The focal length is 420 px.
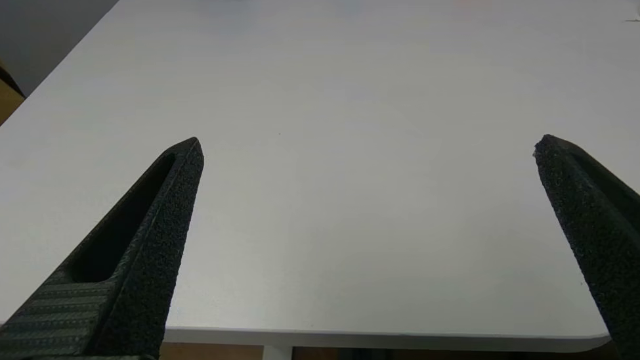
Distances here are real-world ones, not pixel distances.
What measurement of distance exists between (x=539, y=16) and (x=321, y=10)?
9.08 inches

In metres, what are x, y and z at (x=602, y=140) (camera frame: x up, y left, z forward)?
(0.029, -0.205, 0.294)

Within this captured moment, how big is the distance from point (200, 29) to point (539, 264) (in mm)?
381

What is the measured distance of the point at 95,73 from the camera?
15.38 inches

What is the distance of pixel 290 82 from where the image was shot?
0.363 meters

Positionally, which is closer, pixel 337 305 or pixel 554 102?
pixel 337 305

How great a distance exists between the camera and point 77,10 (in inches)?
31.53

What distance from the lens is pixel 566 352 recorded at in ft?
0.701

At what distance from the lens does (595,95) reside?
1.076 feet

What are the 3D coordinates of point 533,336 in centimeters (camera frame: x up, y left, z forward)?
(-7.8, -10.6, 20.7)

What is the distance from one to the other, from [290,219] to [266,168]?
0.048 metres

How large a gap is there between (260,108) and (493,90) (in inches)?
7.56

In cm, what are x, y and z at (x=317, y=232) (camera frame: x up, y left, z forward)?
(-3.1, 0.1, 25.7)

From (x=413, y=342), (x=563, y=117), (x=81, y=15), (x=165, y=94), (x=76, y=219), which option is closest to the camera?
(x=413, y=342)

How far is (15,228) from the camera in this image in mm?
275

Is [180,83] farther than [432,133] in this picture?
Yes

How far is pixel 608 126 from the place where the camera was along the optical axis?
30.3 centimetres

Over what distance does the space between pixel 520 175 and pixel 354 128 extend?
12.1 centimetres

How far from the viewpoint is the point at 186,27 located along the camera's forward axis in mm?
441

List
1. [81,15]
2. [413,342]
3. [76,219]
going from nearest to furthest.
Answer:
[413,342]
[76,219]
[81,15]

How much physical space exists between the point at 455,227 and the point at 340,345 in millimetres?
96

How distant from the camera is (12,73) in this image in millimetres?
940

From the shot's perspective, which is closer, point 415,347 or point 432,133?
point 415,347
